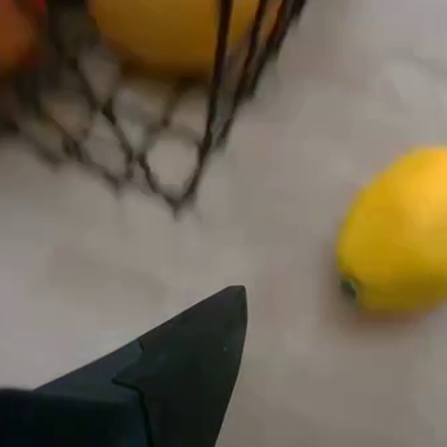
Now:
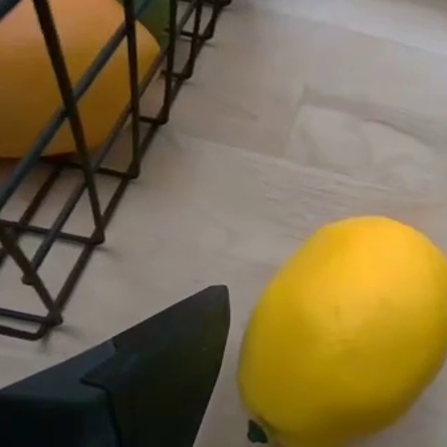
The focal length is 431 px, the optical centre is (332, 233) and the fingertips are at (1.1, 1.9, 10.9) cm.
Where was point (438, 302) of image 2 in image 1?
out of view
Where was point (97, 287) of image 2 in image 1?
[216, 183]
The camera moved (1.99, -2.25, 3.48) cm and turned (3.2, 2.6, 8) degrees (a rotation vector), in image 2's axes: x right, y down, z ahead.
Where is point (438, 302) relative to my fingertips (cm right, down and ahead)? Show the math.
Same point in image 1: out of view, so can't triangulate
Depth by eye ~ 10.5 cm
Right of the camera = (x - centre x) * depth / focal length = (438 - 332) * 10.5 / 431 = 2.6 cm
Down from the camera = (y - centre y) * depth / focal length = (302 - 233) * 10.5 / 431 = 1.7 cm
Offset = (right, down, depth) - fingertips = (2.6, 1.7, 10.5) - (1.1, 1.9, 10.9) = (1.5, -0.2, -0.4) cm
Between the fingers? yes
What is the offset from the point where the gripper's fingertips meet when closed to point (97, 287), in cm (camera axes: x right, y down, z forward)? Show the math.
Same point in image 1: (216, 183)
Lens distortion: small
Without the rotation = (216, 183) rotated by (-3.2, -2.6, -8) degrees = (191, 225)
Shift in x = 191 - 97 = 94 px
Pixels from centre = 191 - 332 = -141 px
Depth = (focal length * move right - pixels from centre * move ahead) / shift = (431 * 1.99 - (-141) * 3.48) / 94 = (857.69 - (-490.68)) / 94 = 1348.37 / 94 = 14.3 cm
Right of the camera = (x - centre x) * depth / focal length = (97 - 332) * 14.3 / 431 = -7.8 cm
Down from the camera = (y - centre y) * depth / focal length = (287 - 233) * 14.3 / 431 = 1.8 cm
Offset = (right, down, depth) - fingertips = (-7.8, 1.8, 14.3) - (1.1, 1.9, 10.9) = (-8.9, -0.1, 3.4) cm
Between the fingers? no
